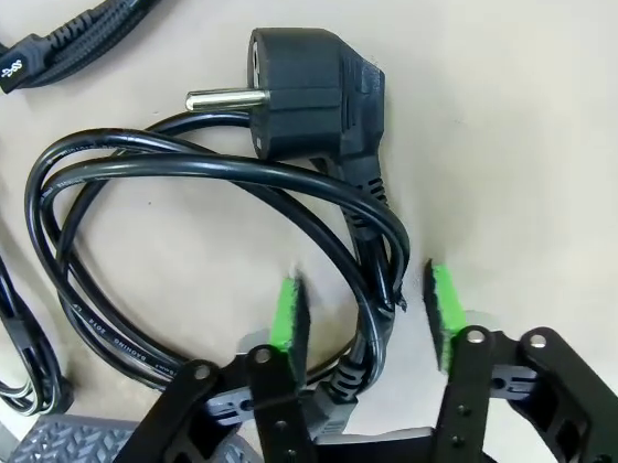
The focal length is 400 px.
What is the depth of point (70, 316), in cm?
16.8
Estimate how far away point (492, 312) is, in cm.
15.5
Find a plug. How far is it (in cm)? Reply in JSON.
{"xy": [312, 98], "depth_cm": 9.6}
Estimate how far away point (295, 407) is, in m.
0.08
